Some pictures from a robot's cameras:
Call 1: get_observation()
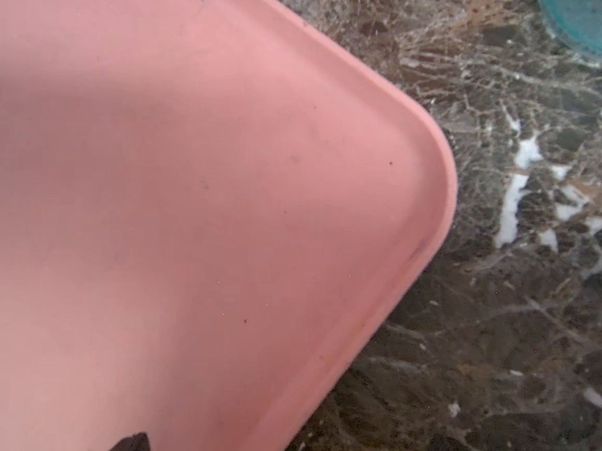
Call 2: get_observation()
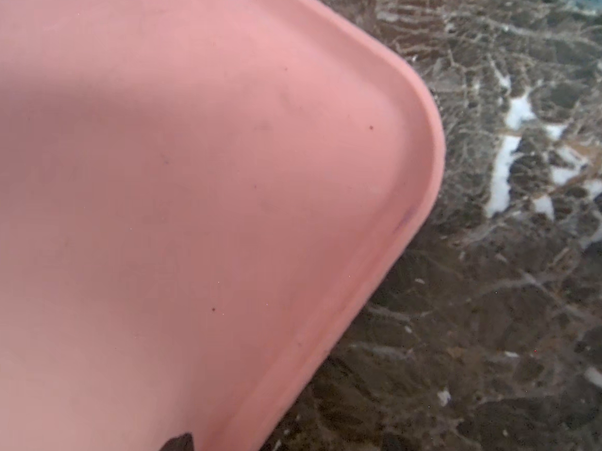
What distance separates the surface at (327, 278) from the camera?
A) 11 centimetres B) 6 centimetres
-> A) 11 centimetres
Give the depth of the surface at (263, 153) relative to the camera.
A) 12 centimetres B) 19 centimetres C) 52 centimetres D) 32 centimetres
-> A) 12 centimetres
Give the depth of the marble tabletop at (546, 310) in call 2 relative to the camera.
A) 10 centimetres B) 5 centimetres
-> A) 10 centimetres
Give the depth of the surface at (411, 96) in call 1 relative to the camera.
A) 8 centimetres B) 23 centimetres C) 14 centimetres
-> C) 14 centimetres
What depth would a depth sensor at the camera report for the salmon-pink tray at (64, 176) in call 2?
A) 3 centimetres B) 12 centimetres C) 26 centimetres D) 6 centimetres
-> B) 12 centimetres
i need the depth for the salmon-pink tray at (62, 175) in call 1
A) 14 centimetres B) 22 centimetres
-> A) 14 centimetres
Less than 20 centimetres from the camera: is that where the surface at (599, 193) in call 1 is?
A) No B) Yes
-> B) Yes
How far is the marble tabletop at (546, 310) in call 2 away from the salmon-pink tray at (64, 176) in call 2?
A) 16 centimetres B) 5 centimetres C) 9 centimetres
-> A) 16 centimetres
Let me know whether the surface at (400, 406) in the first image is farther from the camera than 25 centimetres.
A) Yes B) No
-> B) No
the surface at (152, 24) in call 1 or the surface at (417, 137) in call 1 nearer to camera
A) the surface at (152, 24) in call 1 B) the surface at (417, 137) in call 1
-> B) the surface at (417, 137) in call 1
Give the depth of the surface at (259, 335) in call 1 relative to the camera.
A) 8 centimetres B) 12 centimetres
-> B) 12 centimetres
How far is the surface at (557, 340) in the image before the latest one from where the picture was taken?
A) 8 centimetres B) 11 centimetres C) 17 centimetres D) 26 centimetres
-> B) 11 centimetres
